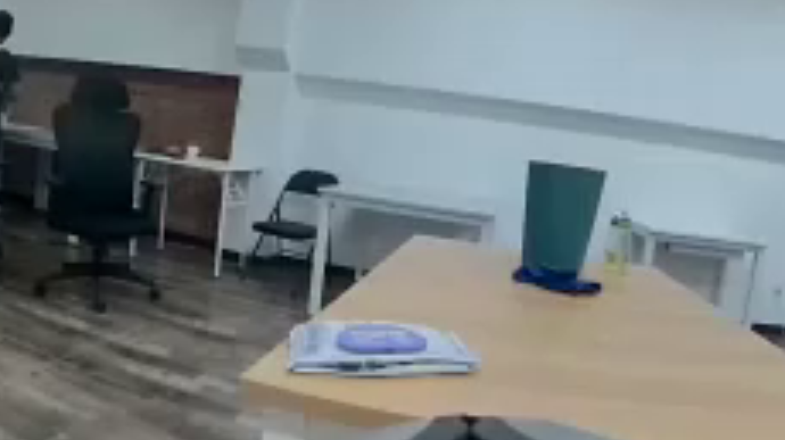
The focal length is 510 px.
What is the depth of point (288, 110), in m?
3.739
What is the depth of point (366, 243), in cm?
376.0
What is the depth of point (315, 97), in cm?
376.9
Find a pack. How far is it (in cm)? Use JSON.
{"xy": [380, 346], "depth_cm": 57.8}
